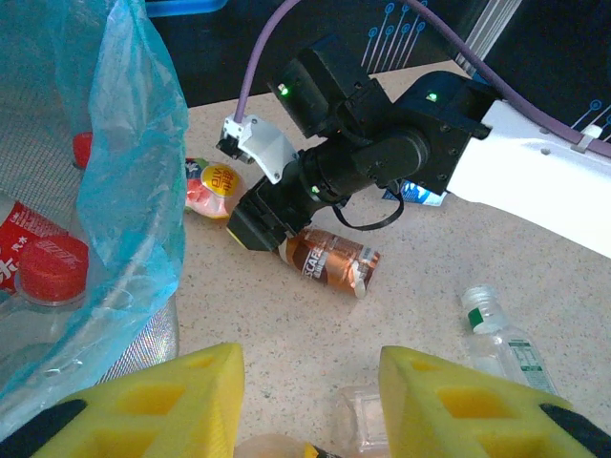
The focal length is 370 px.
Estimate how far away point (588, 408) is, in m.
0.431
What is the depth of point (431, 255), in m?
0.505
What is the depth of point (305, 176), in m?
0.347
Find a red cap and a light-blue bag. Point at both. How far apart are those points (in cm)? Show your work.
Red cap: pixel (53, 261), depth ~ 17.5 cm
Light-blue bag: pixel (86, 64), depth ~ 19.5 cm
Offset across the image ~ 10.3 cm
Depth offset = 19.5 - 17.5 = 2.0 cm
Distance = sqrt(offset across the image**2 + depth offset**2) = sqrt(10.3**2 + 2.0**2) = 10.5 cm
